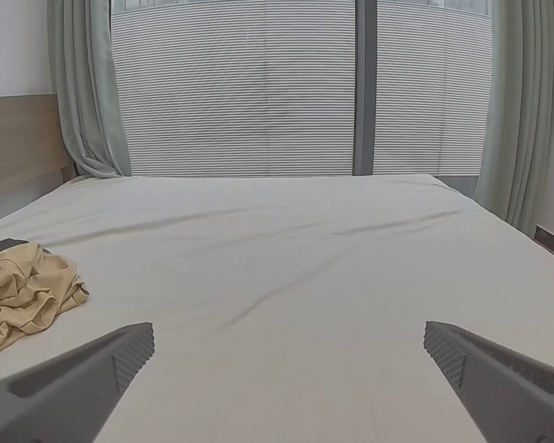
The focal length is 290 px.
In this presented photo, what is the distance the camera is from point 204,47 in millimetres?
1335

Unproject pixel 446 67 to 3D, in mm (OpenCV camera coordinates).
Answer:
(898, -789, 1259)

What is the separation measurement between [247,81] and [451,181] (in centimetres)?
126.3

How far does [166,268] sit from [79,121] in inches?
45.21

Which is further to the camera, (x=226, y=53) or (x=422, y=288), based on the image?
(x=226, y=53)

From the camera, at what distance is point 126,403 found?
36.6cm

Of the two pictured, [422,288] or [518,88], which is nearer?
[422,288]

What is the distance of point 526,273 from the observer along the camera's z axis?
0.585m

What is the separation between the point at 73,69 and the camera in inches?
46.37

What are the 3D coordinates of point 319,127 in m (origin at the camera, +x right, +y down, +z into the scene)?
(0.233, -0.504, 1.517)

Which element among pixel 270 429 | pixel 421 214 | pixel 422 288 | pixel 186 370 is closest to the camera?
pixel 270 429

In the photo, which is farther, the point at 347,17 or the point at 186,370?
the point at 347,17

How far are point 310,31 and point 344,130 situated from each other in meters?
0.560

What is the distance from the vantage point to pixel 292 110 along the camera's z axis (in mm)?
1479

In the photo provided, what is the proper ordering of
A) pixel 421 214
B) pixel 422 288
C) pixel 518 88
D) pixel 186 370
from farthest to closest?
pixel 518 88
pixel 421 214
pixel 422 288
pixel 186 370

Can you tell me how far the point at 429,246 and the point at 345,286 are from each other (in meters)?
0.308

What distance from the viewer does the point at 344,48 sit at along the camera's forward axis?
1348 mm

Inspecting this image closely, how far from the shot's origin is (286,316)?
1.785ft

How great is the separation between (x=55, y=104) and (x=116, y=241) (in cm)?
102.4

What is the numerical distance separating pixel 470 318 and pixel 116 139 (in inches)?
65.24

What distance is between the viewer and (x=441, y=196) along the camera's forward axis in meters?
1.111

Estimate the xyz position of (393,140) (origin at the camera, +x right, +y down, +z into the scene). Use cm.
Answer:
(61.3, -41.5, 141.8)

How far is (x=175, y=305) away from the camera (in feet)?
1.876
